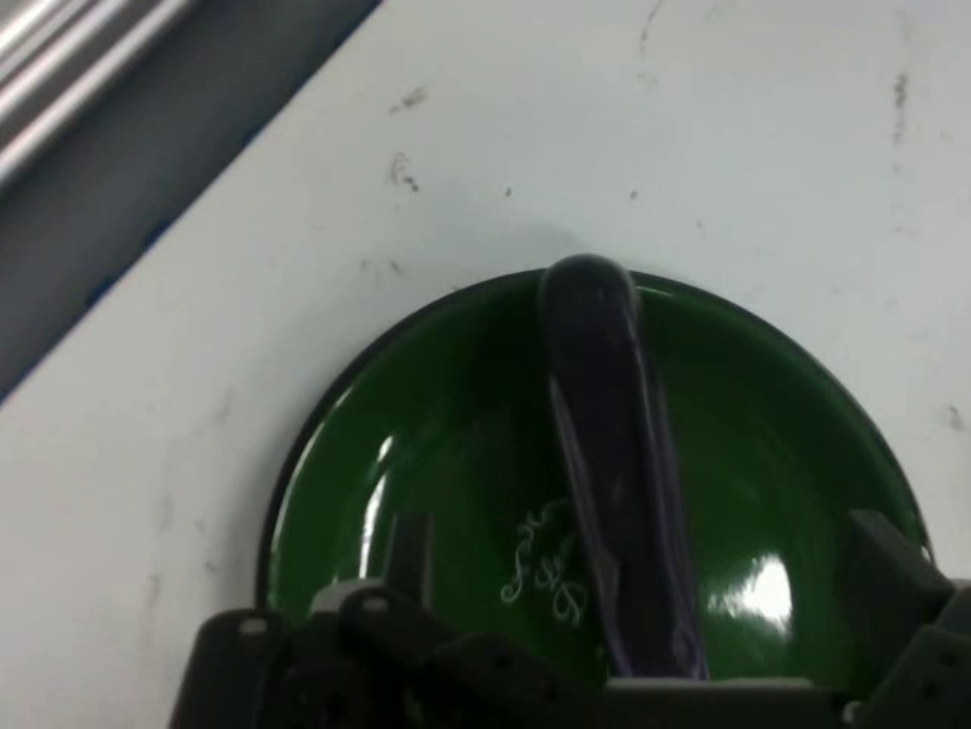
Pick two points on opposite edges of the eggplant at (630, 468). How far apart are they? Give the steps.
Physical size ≈ 3.5 cm
Endpoints: (569, 483), (674, 459)
Apparent size = √((674 − 569)² + (483 − 459)²) = 108 px
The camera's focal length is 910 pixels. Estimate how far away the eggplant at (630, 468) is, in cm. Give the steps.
Depth = focal length × physical size ÷ apparent size = 910 × 3.5 ÷ 108 = 29.5 cm
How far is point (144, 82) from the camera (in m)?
0.392
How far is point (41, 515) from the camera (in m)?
0.325
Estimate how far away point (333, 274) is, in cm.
36.5
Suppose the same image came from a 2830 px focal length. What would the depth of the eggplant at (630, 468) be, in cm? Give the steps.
Depth = focal length × physical size ÷ apparent size = 2830 × 3.5 ÷ 108 = 91.7 cm
